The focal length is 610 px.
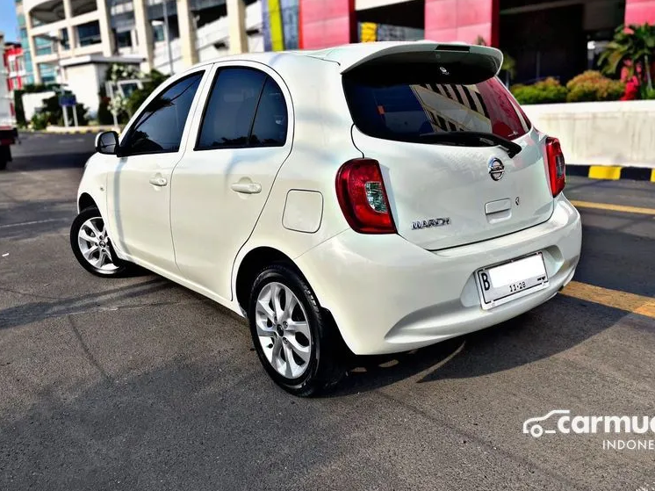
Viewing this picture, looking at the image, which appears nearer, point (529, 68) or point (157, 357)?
point (157, 357)

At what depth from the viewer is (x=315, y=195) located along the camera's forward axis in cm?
270

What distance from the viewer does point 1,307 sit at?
179 inches

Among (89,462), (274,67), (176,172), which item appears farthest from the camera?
(176,172)

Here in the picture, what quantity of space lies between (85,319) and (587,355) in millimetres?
3209

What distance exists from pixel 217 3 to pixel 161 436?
188 feet

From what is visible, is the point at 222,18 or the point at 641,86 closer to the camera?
the point at 641,86

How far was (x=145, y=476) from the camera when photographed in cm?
244

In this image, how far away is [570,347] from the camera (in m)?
3.43

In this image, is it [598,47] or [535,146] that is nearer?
[535,146]

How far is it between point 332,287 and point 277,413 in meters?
0.69

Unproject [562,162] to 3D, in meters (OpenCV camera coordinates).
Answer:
(1.33, -0.47, 3.50)

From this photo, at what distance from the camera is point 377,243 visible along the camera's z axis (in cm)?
259

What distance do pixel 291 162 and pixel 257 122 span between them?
0.45 m

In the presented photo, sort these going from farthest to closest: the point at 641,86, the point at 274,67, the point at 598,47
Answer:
the point at 598,47 → the point at 641,86 → the point at 274,67

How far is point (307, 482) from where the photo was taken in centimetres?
237

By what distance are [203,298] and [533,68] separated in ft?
113

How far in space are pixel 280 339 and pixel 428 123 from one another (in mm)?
1268

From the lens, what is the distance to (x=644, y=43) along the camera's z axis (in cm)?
1386

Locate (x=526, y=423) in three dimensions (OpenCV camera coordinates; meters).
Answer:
(0.87, 0.78, 2.70)

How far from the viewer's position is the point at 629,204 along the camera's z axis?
7.51m

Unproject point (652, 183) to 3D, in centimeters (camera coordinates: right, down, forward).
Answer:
(494, -95, 938)

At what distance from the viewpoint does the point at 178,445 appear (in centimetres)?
265
